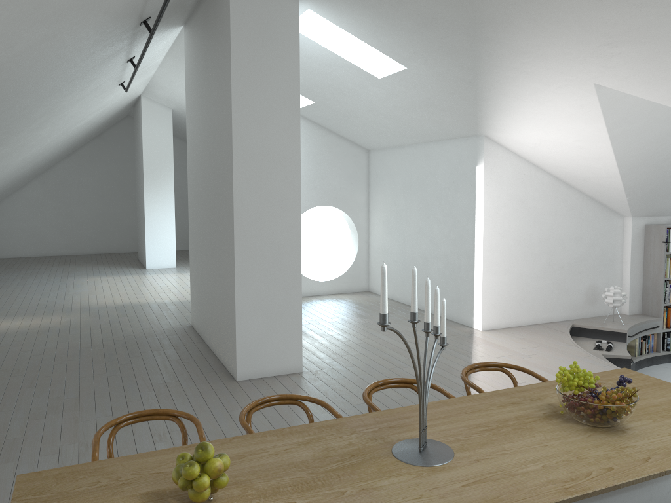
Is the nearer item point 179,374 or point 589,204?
point 179,374

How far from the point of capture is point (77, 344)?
721 cm

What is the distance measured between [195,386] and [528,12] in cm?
448

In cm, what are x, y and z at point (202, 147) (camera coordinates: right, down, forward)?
(-160, -104, 701)

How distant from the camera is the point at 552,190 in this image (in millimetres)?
8142

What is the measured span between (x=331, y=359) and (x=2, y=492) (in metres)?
3.52

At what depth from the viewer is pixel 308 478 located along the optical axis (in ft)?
7.42

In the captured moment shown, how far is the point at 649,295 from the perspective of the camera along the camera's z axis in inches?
343

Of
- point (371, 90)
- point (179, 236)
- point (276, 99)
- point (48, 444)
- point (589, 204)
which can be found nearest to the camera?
point (48, 444)

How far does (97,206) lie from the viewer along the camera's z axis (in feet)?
56.6

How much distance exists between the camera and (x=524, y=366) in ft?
20.5

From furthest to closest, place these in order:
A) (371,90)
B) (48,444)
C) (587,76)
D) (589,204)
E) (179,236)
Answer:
(179,236)
(589,204)
(371,90)
(587,76)
(48,444)

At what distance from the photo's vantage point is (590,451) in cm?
248

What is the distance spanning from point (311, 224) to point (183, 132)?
4.61 meters

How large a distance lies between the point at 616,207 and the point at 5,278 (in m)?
12.1

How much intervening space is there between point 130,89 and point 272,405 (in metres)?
9.34

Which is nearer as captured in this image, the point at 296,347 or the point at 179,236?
the point at 296,347

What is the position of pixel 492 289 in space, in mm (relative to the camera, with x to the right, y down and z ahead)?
(2120, 753, 7848)

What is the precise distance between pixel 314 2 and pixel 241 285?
9.55 ft

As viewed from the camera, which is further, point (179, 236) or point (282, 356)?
point (179, 236)

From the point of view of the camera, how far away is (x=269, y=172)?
19.1 ft

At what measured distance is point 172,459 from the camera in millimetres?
2424

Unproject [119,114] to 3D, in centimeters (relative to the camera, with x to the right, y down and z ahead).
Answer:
(-558, -310, 1501)
